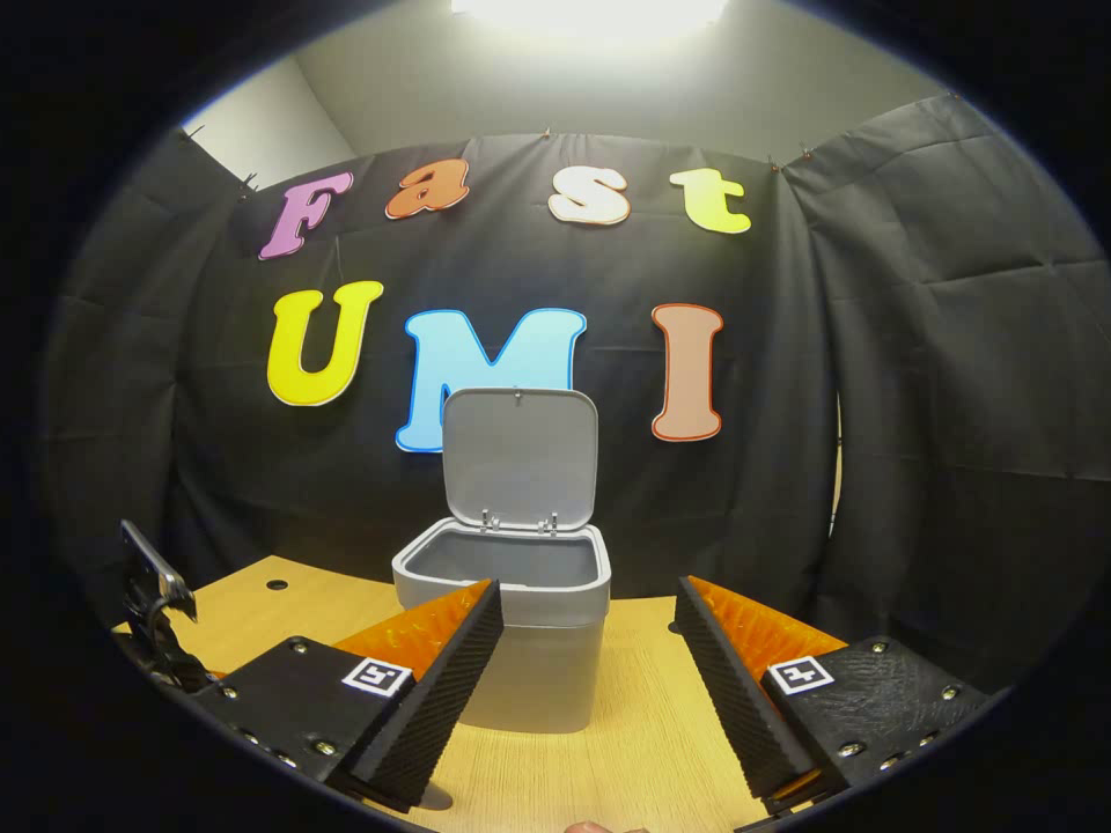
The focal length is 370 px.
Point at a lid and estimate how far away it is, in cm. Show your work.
Location: (516, 429)
Edges: (443, 458), (596, 458)
Span in the image = 596 - 443 = 153 px
True span ≈ 18.8 cm
Depth = focal length × true span / span in the image = 370 × 18.8 / 153 = 45.5 cm
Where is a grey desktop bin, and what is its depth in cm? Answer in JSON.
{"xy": [516, 536], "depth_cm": 42.8}
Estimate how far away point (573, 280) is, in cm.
66.9
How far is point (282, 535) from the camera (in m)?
0.624
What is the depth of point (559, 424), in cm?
42.5
